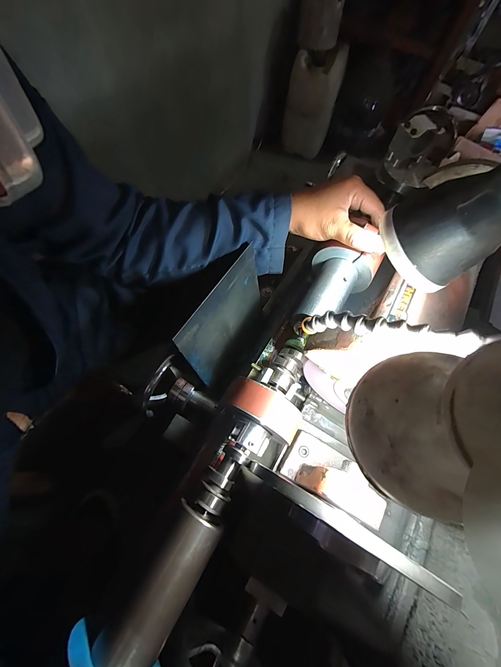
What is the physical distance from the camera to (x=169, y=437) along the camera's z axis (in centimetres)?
36.3

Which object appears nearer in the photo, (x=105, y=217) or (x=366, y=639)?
(x=105, y=217)

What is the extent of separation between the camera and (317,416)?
15.14 inches

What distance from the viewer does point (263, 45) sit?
1288 millimetres

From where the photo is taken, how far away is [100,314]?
1.407 feet

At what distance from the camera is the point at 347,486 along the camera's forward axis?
242 millimetres

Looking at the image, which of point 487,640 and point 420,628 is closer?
point 487,640

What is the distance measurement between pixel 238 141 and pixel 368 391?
4.984 ft

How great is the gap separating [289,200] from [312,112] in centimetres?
136.1

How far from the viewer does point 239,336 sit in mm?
448

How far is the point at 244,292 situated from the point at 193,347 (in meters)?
0.117

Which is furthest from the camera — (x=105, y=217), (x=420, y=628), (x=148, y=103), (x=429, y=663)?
(x=148, y=103)

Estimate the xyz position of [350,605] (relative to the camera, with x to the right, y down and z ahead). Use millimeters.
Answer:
(137, 374, 375)

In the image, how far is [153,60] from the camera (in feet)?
2.692

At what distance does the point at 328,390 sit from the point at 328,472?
0.110m

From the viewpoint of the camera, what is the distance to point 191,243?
1.145 feet

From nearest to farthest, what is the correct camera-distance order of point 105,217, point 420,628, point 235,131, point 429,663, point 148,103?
point 105,217 → point 429,663 → point 420,628 → point 148,103 → point 235,131

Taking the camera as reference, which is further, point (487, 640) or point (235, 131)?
point (235, 131)

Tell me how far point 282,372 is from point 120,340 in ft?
0.987

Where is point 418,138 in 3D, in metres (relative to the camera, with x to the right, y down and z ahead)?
(0.294, -0.342, 0.478)

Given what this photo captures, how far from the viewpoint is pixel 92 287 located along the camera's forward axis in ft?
1.338

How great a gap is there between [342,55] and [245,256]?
129.7 cm

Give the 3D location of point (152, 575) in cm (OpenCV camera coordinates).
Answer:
(-7.7, 19.1, 21.6)
